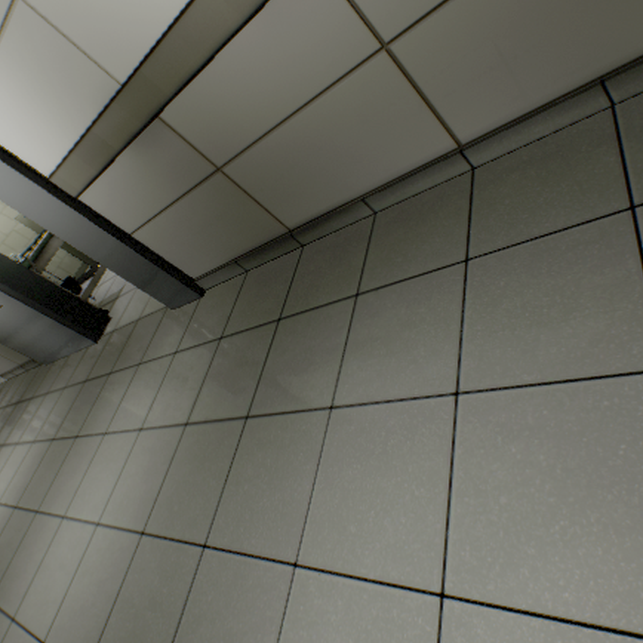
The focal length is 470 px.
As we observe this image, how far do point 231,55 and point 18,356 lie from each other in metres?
5.26

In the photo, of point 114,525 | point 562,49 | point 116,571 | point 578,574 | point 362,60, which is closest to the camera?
point 578,574

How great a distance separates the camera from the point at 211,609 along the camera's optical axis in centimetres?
164

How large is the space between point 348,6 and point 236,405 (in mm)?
1645

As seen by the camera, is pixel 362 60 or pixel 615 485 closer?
pixel 615 485

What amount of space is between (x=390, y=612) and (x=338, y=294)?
3.93 feet

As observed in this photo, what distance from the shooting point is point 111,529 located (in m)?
2.37

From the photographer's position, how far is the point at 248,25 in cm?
159

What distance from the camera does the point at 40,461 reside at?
3.68m

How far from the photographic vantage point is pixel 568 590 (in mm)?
996

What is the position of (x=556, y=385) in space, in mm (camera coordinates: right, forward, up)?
(583, 1214, -154)

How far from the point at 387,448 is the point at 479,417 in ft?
1.00

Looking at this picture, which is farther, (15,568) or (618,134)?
(15,568)

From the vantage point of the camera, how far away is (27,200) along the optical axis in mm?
2683

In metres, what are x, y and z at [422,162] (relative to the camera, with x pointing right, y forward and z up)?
(0.42, 1.93, 0.67)

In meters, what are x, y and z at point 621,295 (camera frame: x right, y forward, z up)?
(0.75, 1.21, 0.07)

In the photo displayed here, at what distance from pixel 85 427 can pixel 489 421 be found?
304cm

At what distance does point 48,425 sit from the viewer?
13.3 feet

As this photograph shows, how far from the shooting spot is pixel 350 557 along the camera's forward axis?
1.37 metres

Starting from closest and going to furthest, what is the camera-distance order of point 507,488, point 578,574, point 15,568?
point 578,574, point 507,488, point 15,568

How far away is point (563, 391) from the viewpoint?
119 cm

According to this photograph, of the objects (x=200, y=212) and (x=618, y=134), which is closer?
(x=618, y=134)

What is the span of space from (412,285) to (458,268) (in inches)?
7.5
